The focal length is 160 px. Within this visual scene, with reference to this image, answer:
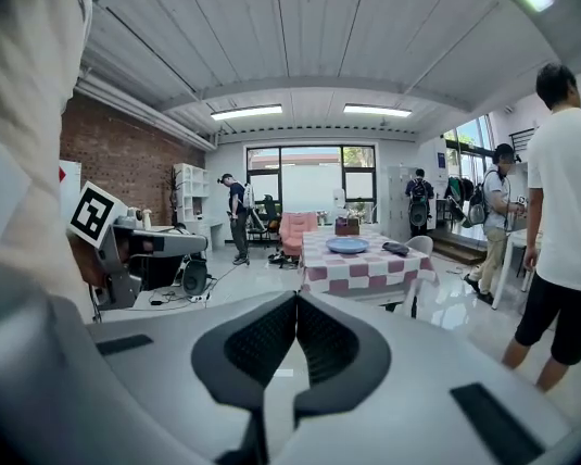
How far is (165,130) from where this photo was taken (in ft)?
7.802

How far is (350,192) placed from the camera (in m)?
4.217

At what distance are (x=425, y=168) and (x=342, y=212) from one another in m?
2.892

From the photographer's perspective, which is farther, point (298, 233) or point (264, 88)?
point (298, 233)

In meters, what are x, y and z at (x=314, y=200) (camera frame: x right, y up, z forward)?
(0.640, 0.857, 4.303)

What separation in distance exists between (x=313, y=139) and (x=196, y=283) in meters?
3.940

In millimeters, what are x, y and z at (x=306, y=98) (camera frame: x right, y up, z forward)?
(263, 2347, 2309)

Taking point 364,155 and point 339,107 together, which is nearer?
point 339,107

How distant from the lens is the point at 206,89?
1.851 metres

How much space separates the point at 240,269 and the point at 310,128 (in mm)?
3578

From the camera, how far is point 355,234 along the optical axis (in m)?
1.238

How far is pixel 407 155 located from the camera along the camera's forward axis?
3582 millimetres

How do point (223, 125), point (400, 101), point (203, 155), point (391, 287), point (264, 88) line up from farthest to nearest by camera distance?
1. point (203, 155)
2. point (223, 125)
3. point (400, 101)
4. point (264, 88)
5. point (391, 287)

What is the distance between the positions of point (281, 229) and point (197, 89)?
2.712m

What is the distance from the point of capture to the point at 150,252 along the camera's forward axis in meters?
0.175

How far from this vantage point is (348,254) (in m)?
0.800

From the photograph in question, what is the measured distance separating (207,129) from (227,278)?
11.377 feet

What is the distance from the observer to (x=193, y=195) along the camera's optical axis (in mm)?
3278

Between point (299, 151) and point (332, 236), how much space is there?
358.2 centimetres

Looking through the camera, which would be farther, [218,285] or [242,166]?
[242,166]

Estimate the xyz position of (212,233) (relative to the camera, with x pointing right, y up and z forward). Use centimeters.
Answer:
(-197.5, -4.4, 397.1)

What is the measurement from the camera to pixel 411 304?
723mm

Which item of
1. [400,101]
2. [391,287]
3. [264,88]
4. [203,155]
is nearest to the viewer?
[391,287]
